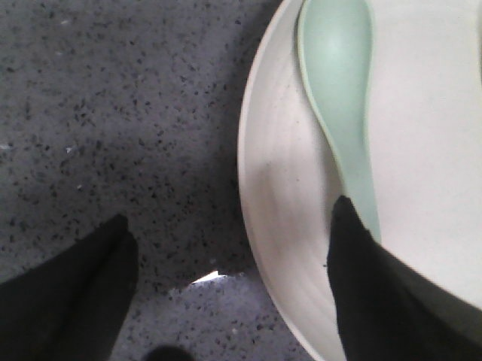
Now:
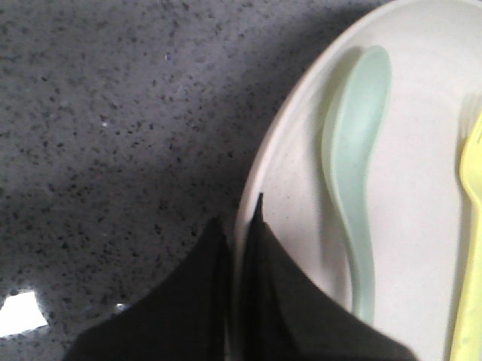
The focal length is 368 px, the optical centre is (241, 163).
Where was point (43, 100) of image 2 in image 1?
[134, 63]
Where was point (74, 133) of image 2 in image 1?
[161, 93]
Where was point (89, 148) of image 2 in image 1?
[173, 106]
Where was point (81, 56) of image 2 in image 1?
[166, 23]
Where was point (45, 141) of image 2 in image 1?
[136, 100]
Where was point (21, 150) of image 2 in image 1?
[117, 107]
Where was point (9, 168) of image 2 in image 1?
[107, 123]
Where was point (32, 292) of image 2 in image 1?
hidden
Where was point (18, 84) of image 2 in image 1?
[113, 49]
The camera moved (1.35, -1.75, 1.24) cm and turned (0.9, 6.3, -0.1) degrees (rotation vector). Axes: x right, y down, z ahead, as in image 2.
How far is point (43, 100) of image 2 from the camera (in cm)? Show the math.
Match in image 1: (134, 63)
Lens distortion: small
With the camera's turn undone = (134, 63) rotated by (-0.9, -6.3, 0.1) degrees = (89, 65)
Disparity in x = 89 − 43 = 46 px
Pixels from centre = 89 − 241 = -152 px
Depth = (focal length × move right − pixels from centre × move ahead) / disparity = (368 × 1.35 − (-152) × 1.24) / 46 = (496.8 − (-188.48)) / 46 = 685.28 / 46 = 14.9 cm
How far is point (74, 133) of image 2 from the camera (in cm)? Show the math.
Match in image 1: (161, 93)
Lens distortion: small
With the camera's turn undone = (161, 93) rotated by (-0.9, -6.3, 0.1) degrees = (118, 97)
Disparity in x = 118 − 74 = 44 px
Pixels from centre = 118 − 241 = -123 px
Depth = (focal length × move right − pixels from centre × move ahead) / disparity = (368 × 1.35 − (-123) × 1.24) / 44 = (496.8 − (-152.52)) / 44 = 649.32 / 44 = 14.8 cm
